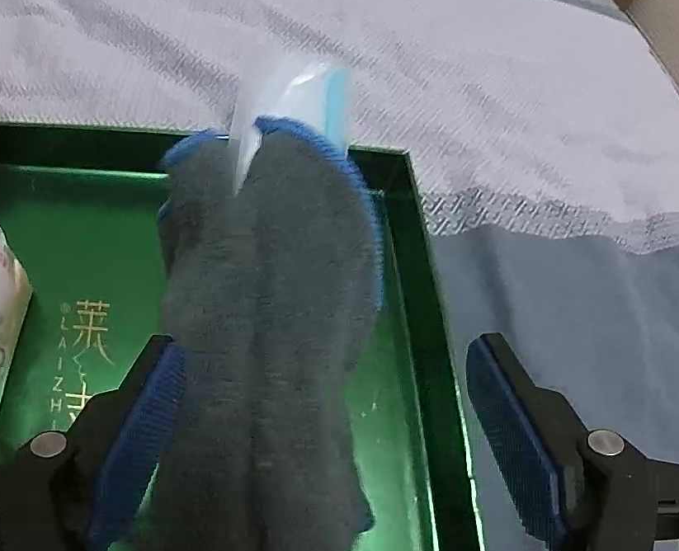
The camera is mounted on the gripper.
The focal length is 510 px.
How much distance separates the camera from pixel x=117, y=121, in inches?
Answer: 9.3 inches
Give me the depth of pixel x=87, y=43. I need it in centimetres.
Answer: 25.9 centimetres
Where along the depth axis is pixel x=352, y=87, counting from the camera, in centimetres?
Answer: 29.5 centimetres
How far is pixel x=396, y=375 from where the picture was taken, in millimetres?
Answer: 207 millimetres
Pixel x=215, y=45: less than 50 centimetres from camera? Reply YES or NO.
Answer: YES
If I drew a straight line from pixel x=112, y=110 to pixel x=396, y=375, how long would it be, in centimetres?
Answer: 19.1 centimetres
